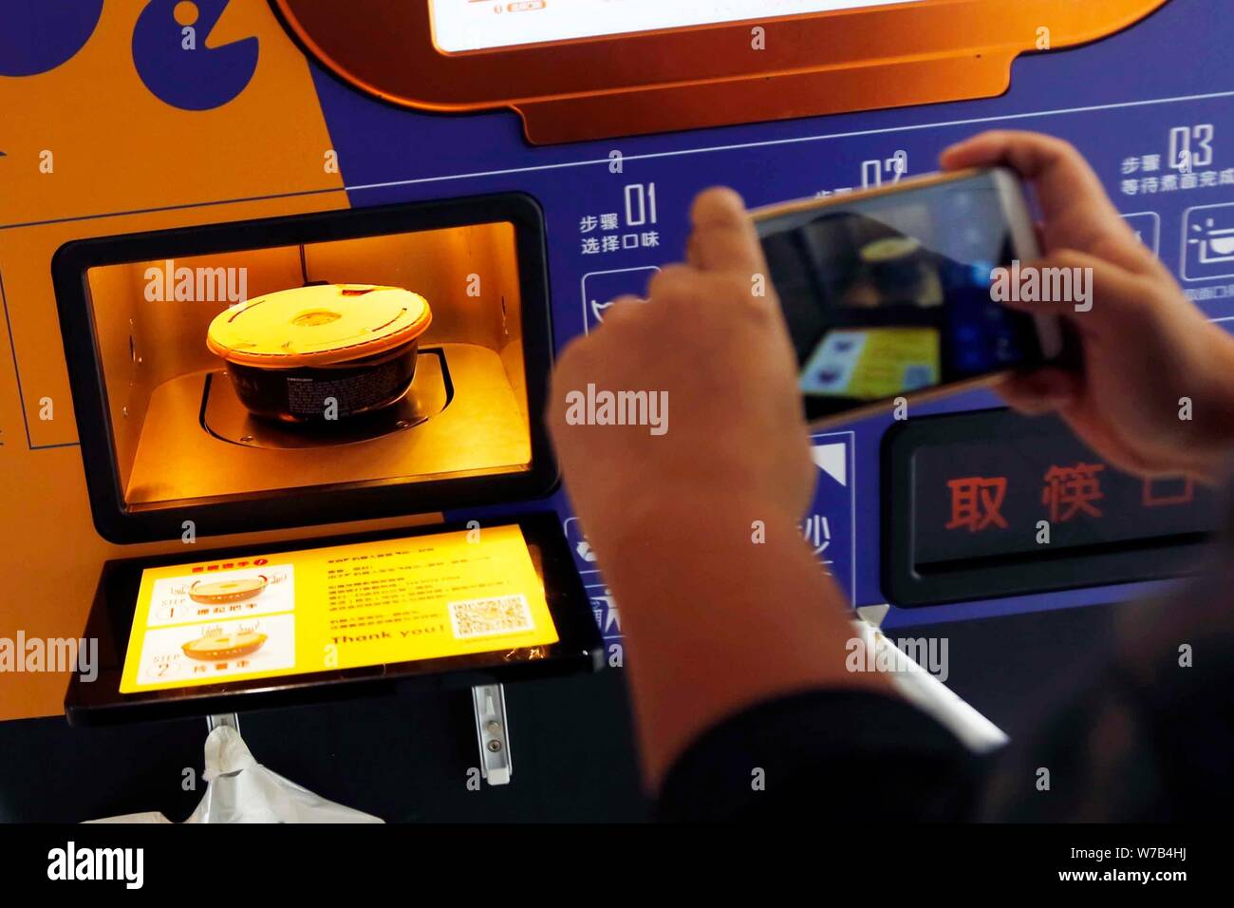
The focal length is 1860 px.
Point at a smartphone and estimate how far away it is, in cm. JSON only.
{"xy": [905, 290], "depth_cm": 105.8}
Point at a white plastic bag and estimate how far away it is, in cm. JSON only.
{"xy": [252, 792], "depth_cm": 121.7}
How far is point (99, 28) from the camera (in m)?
1.001
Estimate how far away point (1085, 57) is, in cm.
106.6
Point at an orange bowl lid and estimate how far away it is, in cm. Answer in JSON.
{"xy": [317, 324], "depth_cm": 113.6}
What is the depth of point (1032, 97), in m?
1.068
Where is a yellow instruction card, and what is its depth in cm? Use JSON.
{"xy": [334, 608], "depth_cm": 107.3}
